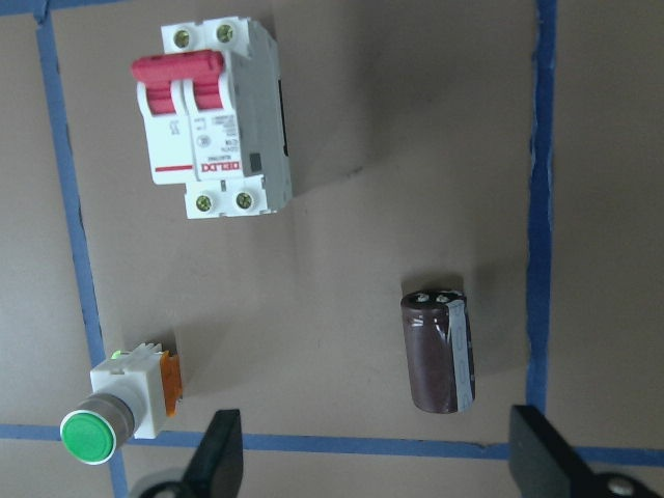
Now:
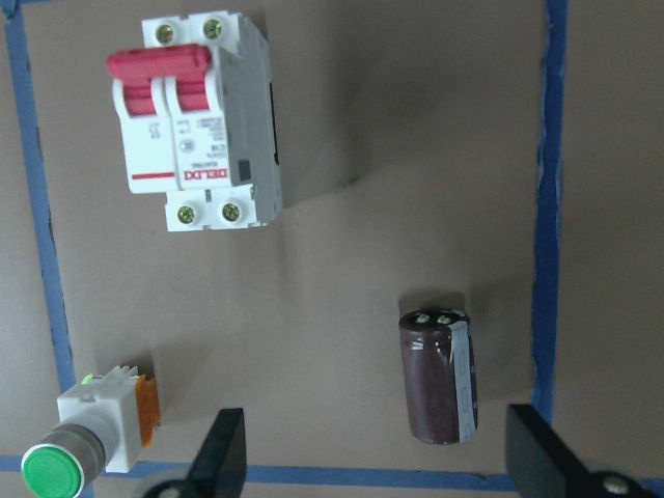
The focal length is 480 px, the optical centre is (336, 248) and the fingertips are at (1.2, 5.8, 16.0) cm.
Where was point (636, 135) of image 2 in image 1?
[623, 125]
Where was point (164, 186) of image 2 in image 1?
[184, 177]
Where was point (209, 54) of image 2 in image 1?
[221, 58]
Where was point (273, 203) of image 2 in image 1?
[283, 192]
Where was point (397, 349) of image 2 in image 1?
[399, 326]
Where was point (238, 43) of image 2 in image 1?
[248, 45]
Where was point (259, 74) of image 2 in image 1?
[269, 72]
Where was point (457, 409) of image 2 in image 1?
[455, 381]
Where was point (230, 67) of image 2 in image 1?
[241, 69]
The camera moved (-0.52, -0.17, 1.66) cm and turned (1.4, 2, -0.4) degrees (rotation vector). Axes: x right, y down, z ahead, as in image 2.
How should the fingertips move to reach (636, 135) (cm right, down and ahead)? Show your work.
Match in image 1: (623, 125)
Lens distortion: small
Corrected for the turn = (623, 125) rotated by (-1.4, -2, 0.4) degrees = (600, 142)
Shift in x = 600 − 636 = -36 px
Pixels from centre = 600 − 336 = 264 px
Depth = (focal length × move right − pixels from centre × move ahead) / shift = (480 × (-0.52) − 264 × 1.66) / (-36) = (-249.6 − 438.24) / (-36) = -687.84 / (-36) = 19.1 cm
Right of the camera = (x − centre x) × depth / focal length = (636 − 336) × 19.1 / 480 = 11.9 cm
Down from the camera = (y − centre y) × depth / focal length = (135 − 248) × 19.1 / 480 = -4.5 cm
Offset = (right, down, depth) − fingertips = (11.9, -4.5, 19.1) − (1.2, 5.8, 16.0) = (10.7, -10.3, 3.1) cm
Is that point where the fingertips would close? no
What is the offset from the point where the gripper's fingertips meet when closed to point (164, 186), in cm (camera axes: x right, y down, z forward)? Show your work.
Match in image 1: (184, 177)
Lens distortion: small
Corrected for the turn = (184, 177) rotated by (-1.4, -2, 0.4) degrees = (166, 187)
Shift in x = 166 − 164 = 2 px, too small to triangulate
Estimated depth ≈ 15.3 cm
Right of the camera = (x − centre x) × depth / focal length = (164 − 336) × 15.3 / 480 = -5.5 cm
Down from the camera = (y − centre y) × depth / focal length = (186 − 248) × 15.3 / 480 = -2.0 cm
Offset = (right, down, depth) − fingertips = (-5.5, -2.0, 15.3) − (1.2, 5.8, 16.0) = (-6.7, -7.8, -0.7) cm
Is that point where the fingertips would close? no
